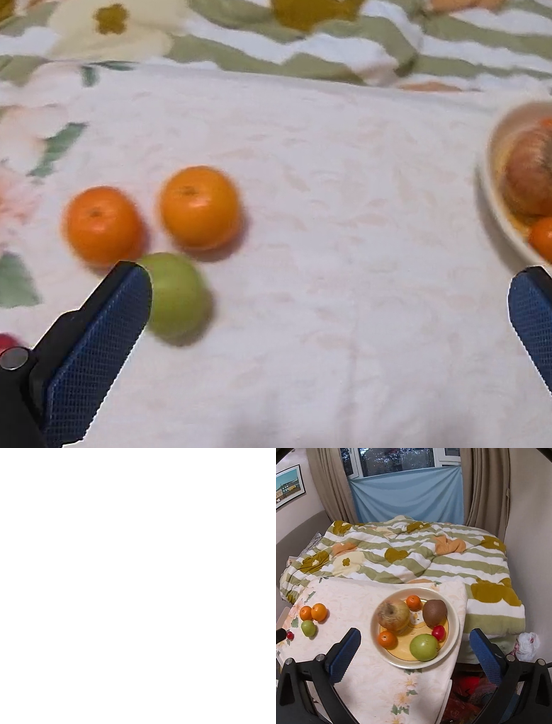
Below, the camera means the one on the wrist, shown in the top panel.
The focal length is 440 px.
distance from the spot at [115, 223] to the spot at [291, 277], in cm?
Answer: ~12.5 cm
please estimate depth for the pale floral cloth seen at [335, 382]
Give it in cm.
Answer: ~26.5 cm
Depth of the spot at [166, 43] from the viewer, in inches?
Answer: ~27.5 in
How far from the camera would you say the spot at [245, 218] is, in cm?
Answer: ~32.5 cm
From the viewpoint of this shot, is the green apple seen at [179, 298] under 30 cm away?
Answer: Yes
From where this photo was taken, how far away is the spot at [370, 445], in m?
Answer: ~0.244 m
